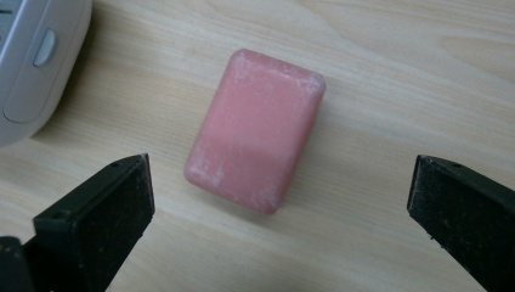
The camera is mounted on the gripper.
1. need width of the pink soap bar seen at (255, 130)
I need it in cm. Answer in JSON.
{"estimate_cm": 5.1}
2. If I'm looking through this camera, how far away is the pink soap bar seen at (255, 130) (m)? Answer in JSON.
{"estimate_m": 0.131}
